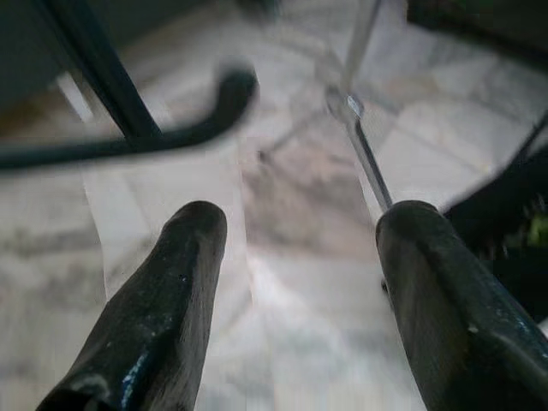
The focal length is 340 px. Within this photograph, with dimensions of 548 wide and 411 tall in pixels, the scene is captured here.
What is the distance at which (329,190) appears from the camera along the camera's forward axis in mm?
886

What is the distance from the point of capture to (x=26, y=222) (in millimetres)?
866

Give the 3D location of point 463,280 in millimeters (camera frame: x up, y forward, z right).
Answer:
(-14, 65, 35)

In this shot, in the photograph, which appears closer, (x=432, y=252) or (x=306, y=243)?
(x=432, y=252)

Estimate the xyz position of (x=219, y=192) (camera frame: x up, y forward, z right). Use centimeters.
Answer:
(4.2, 89.3, -14.7)

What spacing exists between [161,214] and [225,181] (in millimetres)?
183

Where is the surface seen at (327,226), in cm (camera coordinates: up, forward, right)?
(-4.3, 83.0, 12.3)

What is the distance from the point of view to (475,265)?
6.9 cm

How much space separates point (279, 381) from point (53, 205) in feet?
2.359

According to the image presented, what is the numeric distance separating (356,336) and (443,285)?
67.8cm

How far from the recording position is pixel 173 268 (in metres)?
0.066

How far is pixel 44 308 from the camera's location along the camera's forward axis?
0.765 meters

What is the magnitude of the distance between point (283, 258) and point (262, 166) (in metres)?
0.275

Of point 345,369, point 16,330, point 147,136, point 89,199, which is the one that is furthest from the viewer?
point 89,199

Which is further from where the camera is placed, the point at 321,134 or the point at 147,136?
the point at 321,134

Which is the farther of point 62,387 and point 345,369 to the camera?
point 345,369

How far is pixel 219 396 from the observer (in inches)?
25.10

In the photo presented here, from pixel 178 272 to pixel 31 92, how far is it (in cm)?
97.7

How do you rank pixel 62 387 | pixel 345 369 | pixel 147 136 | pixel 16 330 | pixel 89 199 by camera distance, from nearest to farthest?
pixel 62 387 < pixel 147 136 < pixel 345 369 < pixel 16 330 < pixel 89 199

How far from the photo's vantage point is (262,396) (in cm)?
63.3

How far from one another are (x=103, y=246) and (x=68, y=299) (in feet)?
0.447

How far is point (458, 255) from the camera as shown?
7.1 centimetres

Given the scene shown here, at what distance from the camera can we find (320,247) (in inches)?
31.61
